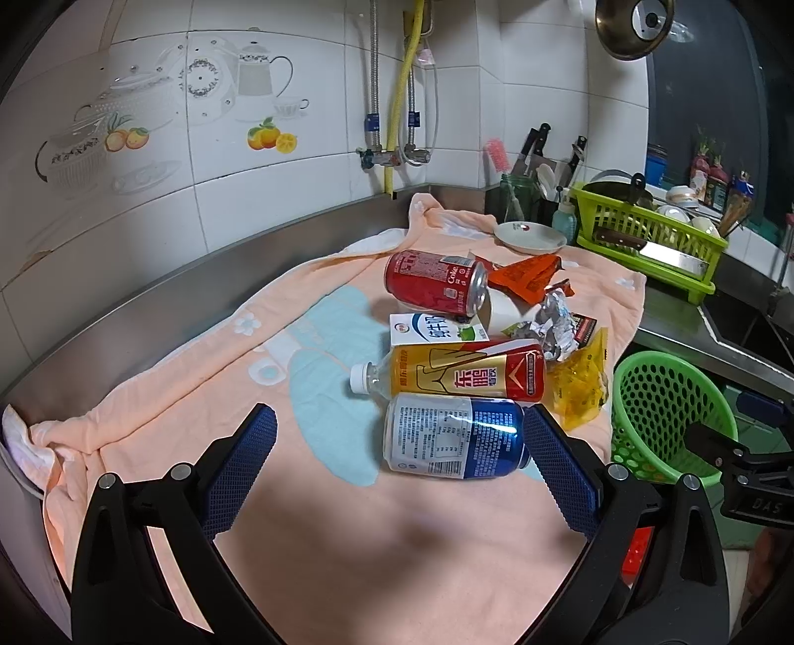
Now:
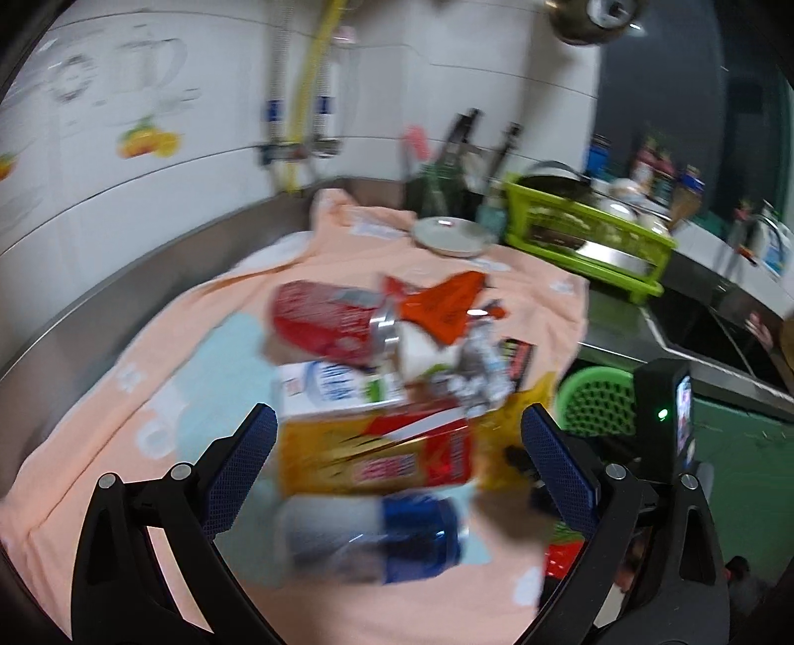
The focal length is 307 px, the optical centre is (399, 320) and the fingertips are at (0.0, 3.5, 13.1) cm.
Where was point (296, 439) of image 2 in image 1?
[406, 355]
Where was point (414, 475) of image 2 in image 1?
[496, 385]
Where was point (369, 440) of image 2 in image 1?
[463, 354]
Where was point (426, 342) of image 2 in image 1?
[509, 304]
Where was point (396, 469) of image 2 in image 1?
[482, 379]
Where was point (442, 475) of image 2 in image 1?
[519, 388]
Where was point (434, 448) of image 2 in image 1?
[513, 364]
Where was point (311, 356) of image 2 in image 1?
[416, 309]
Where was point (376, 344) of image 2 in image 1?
[473, 297]
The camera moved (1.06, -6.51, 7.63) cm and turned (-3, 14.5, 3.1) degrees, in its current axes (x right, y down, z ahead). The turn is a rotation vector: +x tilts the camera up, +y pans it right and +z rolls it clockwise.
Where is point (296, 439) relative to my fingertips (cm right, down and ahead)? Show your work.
In image 1: (406, 355)
Lens distortion: too large to triangulate
Estimated depth ≈ 19.1 cm
Right of the camera ≈ -7.1 cm
Down from the camera ≈ 8.2 cm
Offset = (right, down, depth) − fingertips = (-7.1, 8.2, 19.1) − (0.0, 3.5, 13.1) = (-7.1, 4.7, 6.0) cm
Between the fingers? no
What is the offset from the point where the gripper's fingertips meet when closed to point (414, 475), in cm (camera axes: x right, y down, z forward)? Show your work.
In image 1: (496, 385)
Lens distortion: too large to triangulate
Estimated depth ≈ 18.9 cm
Right of the camera ≈ 1.0 cm
Down from the camera ≈ 10.5 cm
Offset = (right, down, depth) − fingertips = (1.0, 10.5, 18.9) − (0.0, 3.5, 13.1) = (1.0, 7.0, 5.8) cm
Between the fingers? no
